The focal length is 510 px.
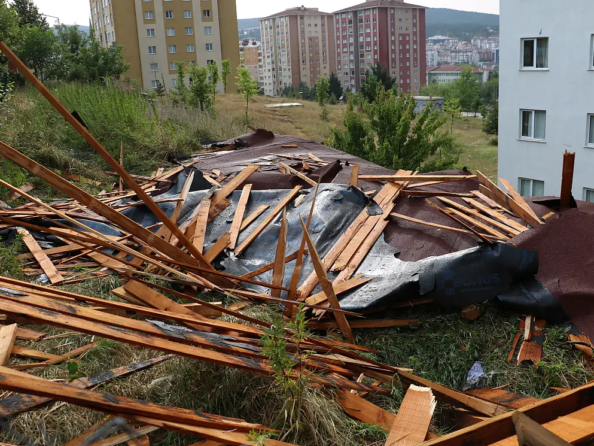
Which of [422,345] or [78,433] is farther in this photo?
[422,345]

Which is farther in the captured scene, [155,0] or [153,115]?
[155,0]

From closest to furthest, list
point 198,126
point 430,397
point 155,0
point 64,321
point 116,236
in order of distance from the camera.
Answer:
point 64,321, point 430,397, point 116,236, point 198,126, point 155,0

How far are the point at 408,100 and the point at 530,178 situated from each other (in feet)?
17.7

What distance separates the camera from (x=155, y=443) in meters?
2.81

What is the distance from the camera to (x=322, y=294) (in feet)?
14.6

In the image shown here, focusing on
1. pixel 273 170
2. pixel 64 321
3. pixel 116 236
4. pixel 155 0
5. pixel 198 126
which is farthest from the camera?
pixel 155 0

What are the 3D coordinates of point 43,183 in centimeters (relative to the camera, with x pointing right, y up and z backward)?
(-377, 59, -779)

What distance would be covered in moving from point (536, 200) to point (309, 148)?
225 inches

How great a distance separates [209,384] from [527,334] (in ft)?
8.11

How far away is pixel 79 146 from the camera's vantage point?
31.1ft

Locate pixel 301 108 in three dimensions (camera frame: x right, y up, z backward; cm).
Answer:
(35, 913, -4080)

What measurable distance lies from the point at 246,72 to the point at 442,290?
83.0 feet

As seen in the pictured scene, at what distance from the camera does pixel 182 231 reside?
5.80 metres

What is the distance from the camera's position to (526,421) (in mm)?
1413

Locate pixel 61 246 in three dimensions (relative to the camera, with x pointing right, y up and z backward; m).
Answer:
(-2.52, -0.26, -5.58)

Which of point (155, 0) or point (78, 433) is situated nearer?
point (78, 433)

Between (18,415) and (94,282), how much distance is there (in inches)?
84.0

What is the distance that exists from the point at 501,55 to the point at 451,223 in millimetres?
15554

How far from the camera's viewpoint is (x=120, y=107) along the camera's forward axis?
413 inches

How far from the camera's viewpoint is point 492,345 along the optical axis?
13.0 feet

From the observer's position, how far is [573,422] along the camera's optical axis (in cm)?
226

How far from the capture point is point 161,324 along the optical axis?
3173 mm
